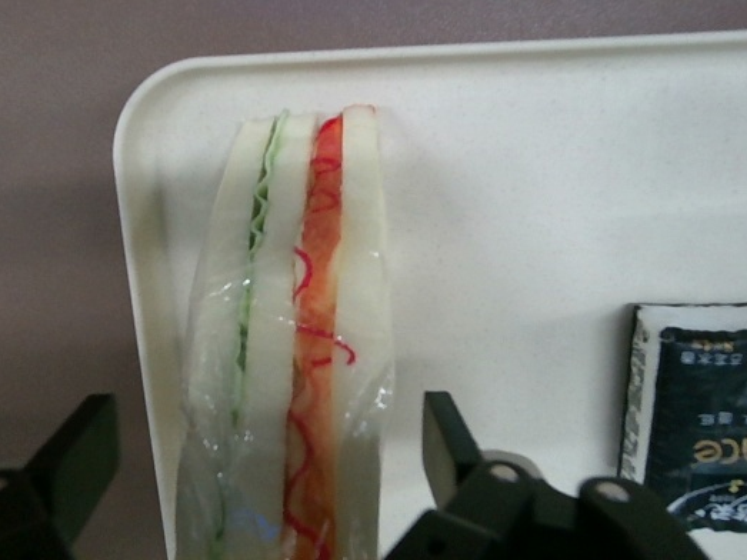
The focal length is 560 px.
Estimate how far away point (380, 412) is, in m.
0.136
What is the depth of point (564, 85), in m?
0.186
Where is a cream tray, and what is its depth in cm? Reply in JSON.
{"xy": [523, 159], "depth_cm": 19.2}
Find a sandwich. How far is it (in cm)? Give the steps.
Location: (293, 332)
Endpoints: (188, 327), (392, 342)
Apparent span = sqrt((392 - 188)**2 + (342 - 327)**2) = 205 px
Actual span ~ 5.3 cm
Depth = focal length * actual span / apparent span = 560 * 5.3 / 205 = 14.5 cm
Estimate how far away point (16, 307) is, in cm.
22.0
